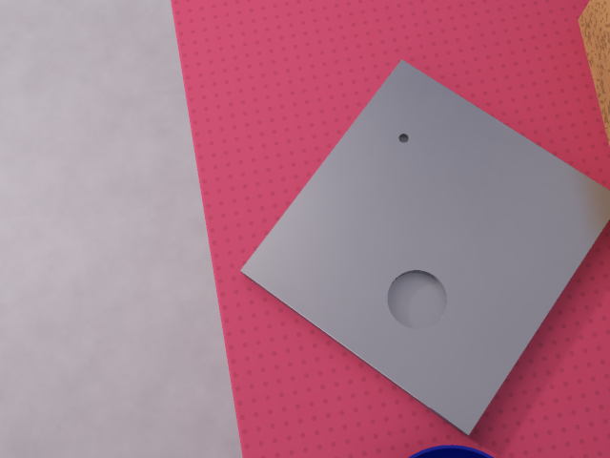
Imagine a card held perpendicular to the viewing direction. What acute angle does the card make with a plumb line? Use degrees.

75

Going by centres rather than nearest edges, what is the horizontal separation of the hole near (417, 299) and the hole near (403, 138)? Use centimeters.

13

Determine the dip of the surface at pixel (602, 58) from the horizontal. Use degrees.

90

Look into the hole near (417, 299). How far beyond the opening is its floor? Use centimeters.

1

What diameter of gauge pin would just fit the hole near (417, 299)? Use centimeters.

4

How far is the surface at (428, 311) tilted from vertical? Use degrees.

90

